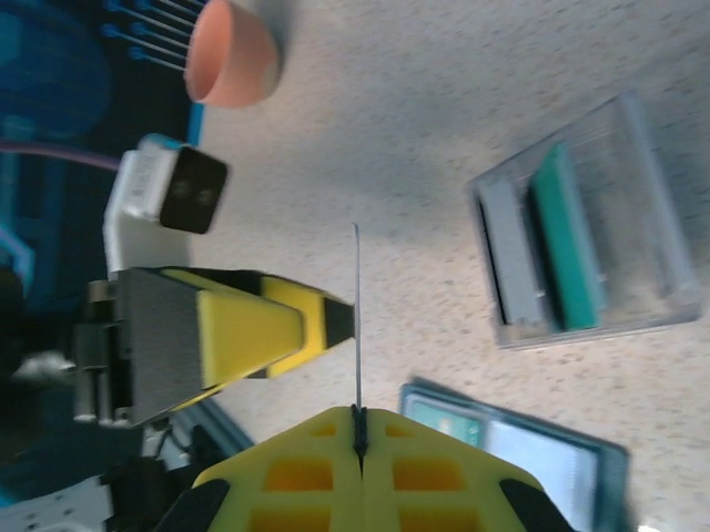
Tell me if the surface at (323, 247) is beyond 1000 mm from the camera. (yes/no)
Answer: no
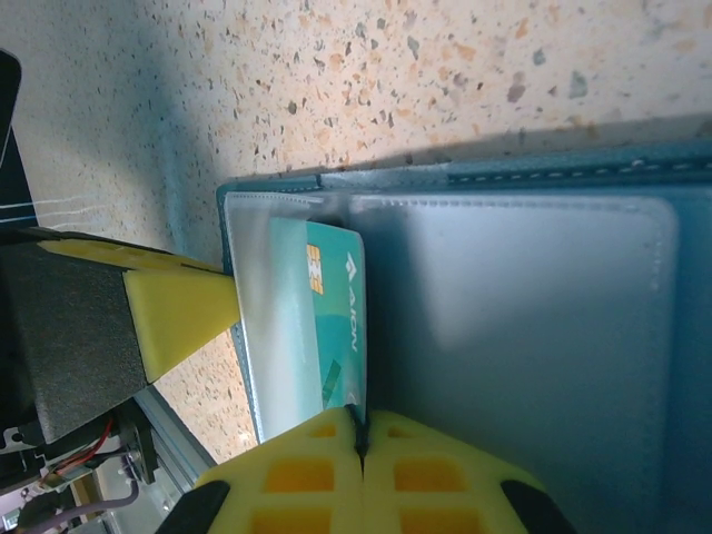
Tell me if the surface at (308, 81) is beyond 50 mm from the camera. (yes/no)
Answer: yes
